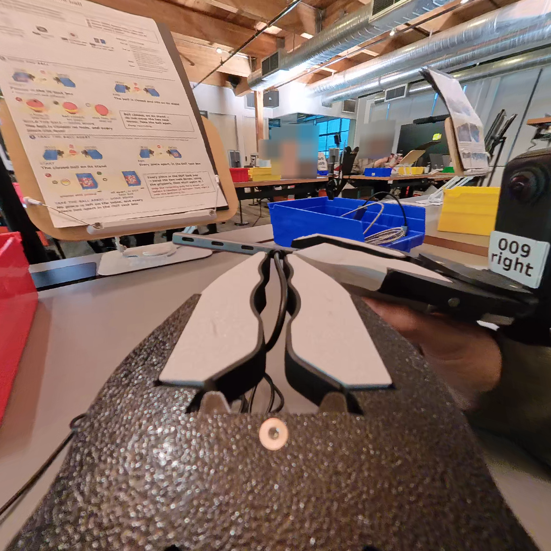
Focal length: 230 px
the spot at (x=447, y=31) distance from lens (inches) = 164.3
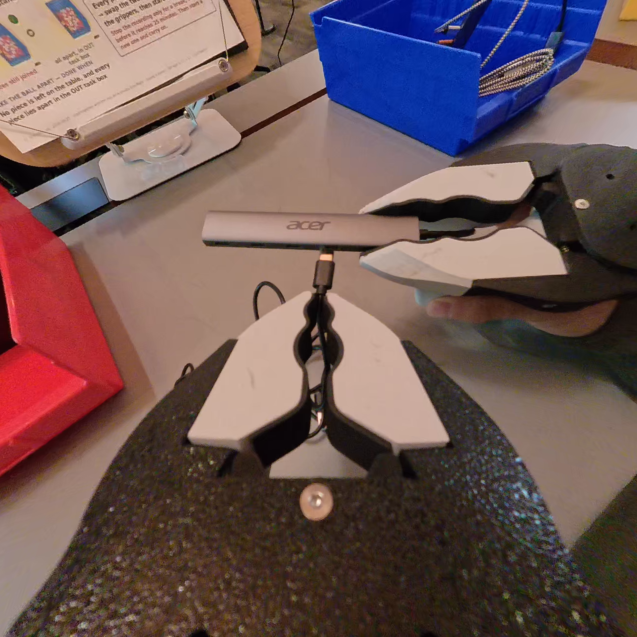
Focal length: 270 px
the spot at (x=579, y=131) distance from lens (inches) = 13.0
